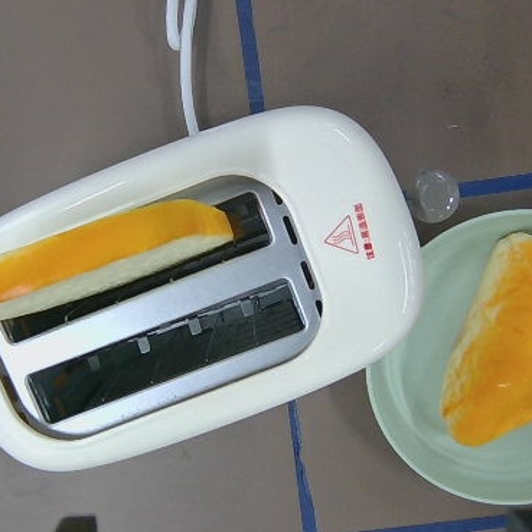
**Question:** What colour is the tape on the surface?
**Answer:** The tape is blue.

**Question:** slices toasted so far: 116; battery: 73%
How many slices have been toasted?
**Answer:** 116 slices

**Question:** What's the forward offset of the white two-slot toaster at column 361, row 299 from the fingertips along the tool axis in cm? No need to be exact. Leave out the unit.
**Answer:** 14

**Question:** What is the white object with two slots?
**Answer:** A toaster

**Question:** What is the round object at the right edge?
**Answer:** A pale green plate

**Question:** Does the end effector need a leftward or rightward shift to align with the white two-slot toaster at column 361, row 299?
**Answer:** right

